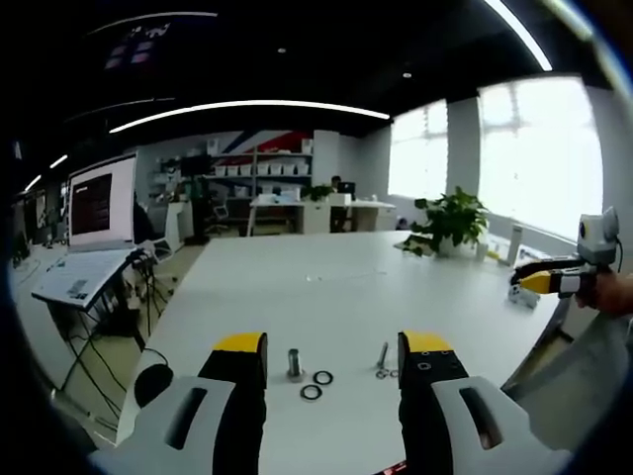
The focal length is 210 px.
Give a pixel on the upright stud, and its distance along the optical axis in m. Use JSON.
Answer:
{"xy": [293, 364], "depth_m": 0.292}

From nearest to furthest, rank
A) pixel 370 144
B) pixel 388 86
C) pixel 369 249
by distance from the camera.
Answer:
pixel 369 249 < pixel 388 86 < pixel 370 144

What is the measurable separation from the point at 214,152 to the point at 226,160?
459 millimetres

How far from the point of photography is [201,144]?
14.761 ft

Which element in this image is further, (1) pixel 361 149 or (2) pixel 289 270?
(1) pixel 361 149

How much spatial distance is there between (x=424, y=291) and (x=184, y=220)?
414.6 cm

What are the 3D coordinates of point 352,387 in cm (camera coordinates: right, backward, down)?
(3.7, -29.4, 24.9)

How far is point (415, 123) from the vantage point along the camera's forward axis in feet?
11.437

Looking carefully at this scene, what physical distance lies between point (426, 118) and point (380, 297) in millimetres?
3945

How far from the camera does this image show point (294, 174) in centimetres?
538.1

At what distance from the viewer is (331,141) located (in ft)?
18.237

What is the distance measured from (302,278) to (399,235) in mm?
898

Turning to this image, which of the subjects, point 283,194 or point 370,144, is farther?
point 370,144

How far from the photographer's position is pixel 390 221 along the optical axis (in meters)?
3.508

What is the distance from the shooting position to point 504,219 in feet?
6.180

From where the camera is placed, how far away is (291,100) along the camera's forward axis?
11.303 ft

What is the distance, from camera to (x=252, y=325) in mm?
441

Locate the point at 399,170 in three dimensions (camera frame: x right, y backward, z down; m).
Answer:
(1.472, -4.174, -1.527)
